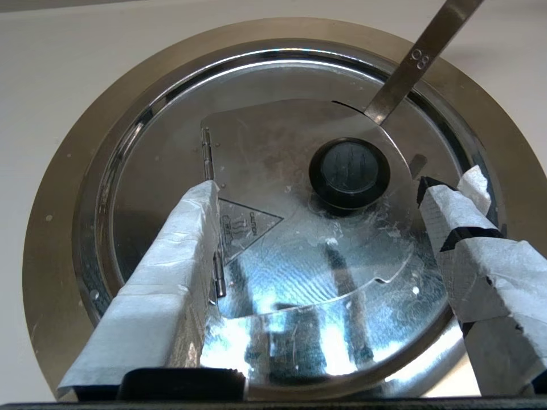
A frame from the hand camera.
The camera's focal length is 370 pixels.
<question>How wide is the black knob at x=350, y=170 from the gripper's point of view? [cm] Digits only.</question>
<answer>4.3</answer>
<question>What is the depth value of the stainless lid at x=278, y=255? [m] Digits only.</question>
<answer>0.197</answer>
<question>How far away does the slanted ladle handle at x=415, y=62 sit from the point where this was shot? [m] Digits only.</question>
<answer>0.199</answer>
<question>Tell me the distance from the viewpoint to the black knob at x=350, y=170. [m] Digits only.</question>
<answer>0.194</answer>
